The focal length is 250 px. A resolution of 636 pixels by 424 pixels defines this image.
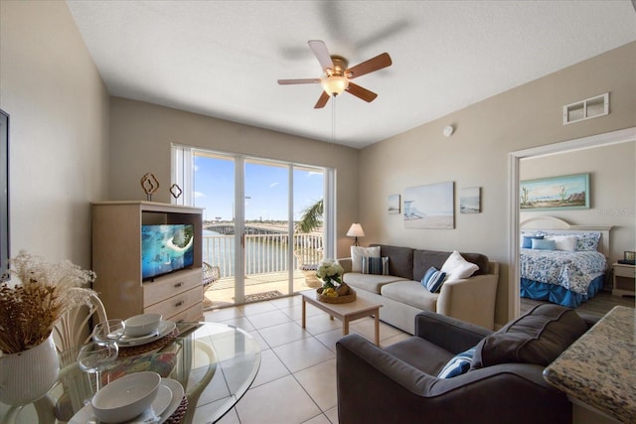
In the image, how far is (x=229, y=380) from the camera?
45.3 inches

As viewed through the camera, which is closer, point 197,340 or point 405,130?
point 197,340

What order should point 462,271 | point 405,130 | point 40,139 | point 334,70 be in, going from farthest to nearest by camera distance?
1. point 405,130
2. point 462,271
3. point 334,70
4. point 40,139

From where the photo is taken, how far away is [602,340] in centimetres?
58

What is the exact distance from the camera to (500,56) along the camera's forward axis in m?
2.17

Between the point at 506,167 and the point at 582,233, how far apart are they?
10.8 ft

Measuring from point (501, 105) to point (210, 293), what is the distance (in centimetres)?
472

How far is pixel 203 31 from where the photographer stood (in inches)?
74.9

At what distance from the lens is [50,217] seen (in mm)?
1512

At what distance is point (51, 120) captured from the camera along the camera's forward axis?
4.86 ft

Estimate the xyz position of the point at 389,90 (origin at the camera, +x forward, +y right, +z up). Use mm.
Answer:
(2756, 788, 1344)

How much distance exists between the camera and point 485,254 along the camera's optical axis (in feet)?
9.81

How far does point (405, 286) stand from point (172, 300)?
2.59 metres

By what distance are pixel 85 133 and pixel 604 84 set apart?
4.43 meters

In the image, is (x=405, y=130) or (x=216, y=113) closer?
(x=216, y=113)

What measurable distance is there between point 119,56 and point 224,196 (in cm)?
193

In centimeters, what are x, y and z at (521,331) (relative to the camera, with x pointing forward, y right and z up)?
(95, 78, -46)

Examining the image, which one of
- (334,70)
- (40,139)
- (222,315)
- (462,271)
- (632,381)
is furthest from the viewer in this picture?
(222,315)

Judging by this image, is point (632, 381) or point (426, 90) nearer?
point (632, 381)

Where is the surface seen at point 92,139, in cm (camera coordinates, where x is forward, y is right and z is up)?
(227, -205, 66)

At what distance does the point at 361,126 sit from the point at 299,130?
3.18 feet

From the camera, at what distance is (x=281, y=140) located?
4.04 metres

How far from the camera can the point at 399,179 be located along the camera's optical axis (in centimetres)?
409
